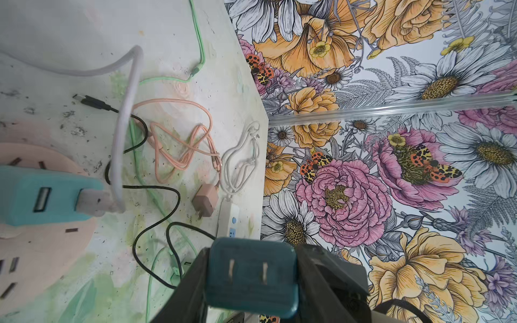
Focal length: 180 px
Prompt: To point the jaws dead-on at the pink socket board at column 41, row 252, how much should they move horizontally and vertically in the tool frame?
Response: Left 0.148 m, down 0.028 m.

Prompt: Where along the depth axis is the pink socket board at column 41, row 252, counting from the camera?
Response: ~0.129 m.

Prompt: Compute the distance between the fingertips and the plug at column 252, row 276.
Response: ~0.019 m.

